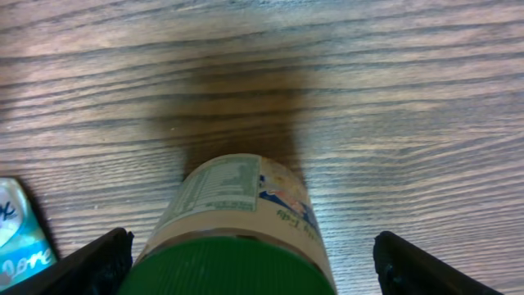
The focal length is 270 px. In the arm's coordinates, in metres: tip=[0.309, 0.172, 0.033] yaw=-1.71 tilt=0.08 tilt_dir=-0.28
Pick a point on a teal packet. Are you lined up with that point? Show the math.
Teal packet: pixel (28, 257)
Going straight down, the gripper lands at: (258, 188)
Gap right in the picture ~ -0.114 m
Gap up in the picture ~ -0.031 m
Picture right, in the arm's axes = (cos(yaw), sin(yaw)) = (cos(-1.71), sin(-1.71)) = (-0.139, -0.990)
Picture up, in the arm's axes = (-sin(yaw), cos(yaw)) = (0.990, -0.139)
Move = gap right * picture right + gap up * picture up = -0.114 * (-0.139, -0.990) + (-0.031) * (0.990, -0.139) = (-0.015, 0.117) m
Target = tip + move = (0.309, 0.172) + (-0.015, 0.117) = (0.294, 0.289) m
Distance to move = sqrt((-0.015)**2 + 0.117**2) = 0.118 m
Lined up (within 0.02 m)? 0.118 >= 0.02, so no
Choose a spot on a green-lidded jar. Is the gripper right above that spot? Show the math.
Green-lidded jar: pixel (235, 244)
Going straight down, the gripper lands at: (258, 188)
Gap right in the picture ~ -0.006 m
Gap up in the picture ~ 0.021 m, after correcting for the viewing angle (in raw pixels, the point is below the landing spot)
Picture right, in the arm's axes = (cos(yaw), sin(yaw)) = (cos(-1.71), sin(-1.71)) = (-0.139, -0.990)
Picture up, in the arm's axes = (-sin(yaw), cos(yaw)) = (0.990, -0.139)
Move = gap right * picture right + gap up * picture up = -0.006 * (-0.139, -0.990) + 0.021 * (0.990, -0.139) = (0.022, 0.003) m
Target = tip + move = (0.309, 0.172) + (0.022, 0.003) = (0.331, 0.175) m
Distance to move = sqrt(0.022**2 + 0.003**2) = 0.022 m
Lined up (within 0.02 m)? 0.022 >= 0.02, so no
